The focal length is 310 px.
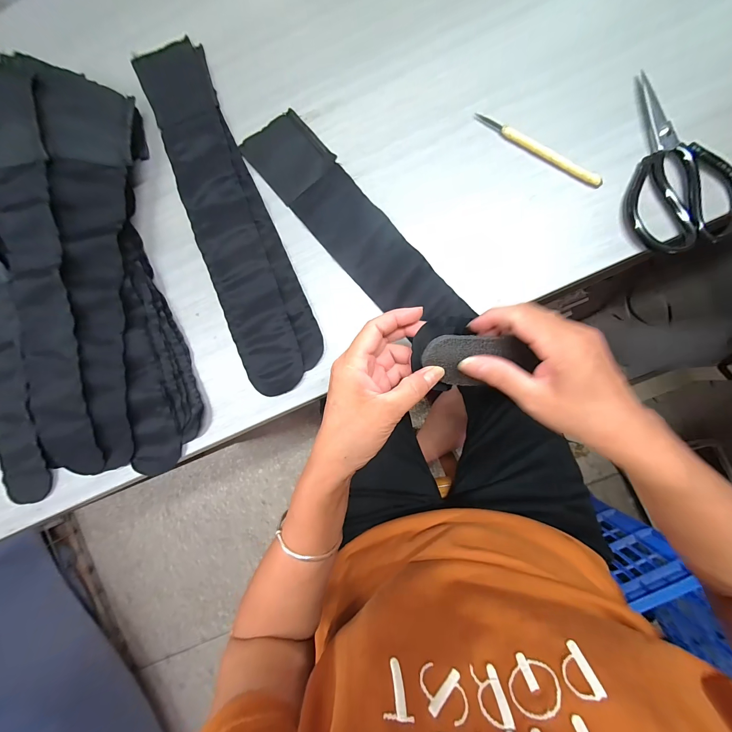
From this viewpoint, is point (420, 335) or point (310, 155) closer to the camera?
point (420, 335)

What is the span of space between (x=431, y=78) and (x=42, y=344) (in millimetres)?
511

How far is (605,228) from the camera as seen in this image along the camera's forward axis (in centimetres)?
32.0

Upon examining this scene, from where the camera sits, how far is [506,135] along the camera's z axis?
0.33m

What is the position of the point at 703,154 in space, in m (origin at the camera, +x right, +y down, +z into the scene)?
(0.326, -0.204, 0.301)

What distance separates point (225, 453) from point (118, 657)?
2.248ft

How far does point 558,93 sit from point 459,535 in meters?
0.48

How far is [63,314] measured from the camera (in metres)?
0.33

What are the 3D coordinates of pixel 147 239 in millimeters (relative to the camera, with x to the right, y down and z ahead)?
(-256, -149, 365)

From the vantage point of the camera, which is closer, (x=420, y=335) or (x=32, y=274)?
(x=420, y=335)

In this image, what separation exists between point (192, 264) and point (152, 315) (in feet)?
0.24

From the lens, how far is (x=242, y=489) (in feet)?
3.50

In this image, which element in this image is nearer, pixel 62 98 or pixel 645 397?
pixel 62 98

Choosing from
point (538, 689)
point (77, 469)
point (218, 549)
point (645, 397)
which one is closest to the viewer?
point (538, 689)

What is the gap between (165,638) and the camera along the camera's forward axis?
3.446 ft

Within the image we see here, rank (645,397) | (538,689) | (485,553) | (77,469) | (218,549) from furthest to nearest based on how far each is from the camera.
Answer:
(218,549) → (645,397) → (77,469) → (485,553) → (538,689)

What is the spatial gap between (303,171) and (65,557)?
1410mm

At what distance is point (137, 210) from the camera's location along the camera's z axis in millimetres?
365

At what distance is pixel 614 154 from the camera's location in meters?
0.33

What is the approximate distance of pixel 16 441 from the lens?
1.164 feet

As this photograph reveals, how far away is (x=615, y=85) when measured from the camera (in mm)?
320

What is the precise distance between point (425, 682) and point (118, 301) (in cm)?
43.2

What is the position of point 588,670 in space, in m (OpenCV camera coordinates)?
(0.142, 0.194, 0.198)
